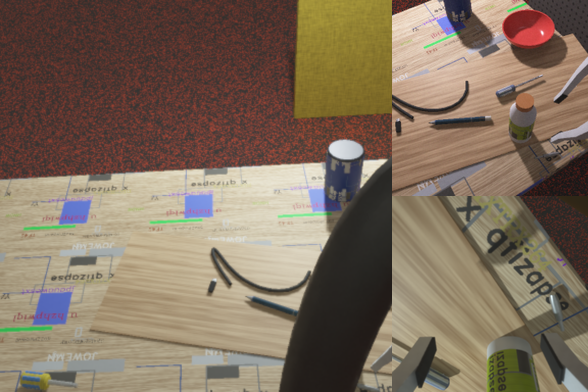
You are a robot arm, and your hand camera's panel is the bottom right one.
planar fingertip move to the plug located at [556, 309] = 6 cm to the right / 1 cm up
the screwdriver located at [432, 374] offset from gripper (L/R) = 6 cm to the left
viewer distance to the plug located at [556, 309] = 15 cm
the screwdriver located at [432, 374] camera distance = 21 cm
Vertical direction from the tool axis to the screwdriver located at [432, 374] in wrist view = down
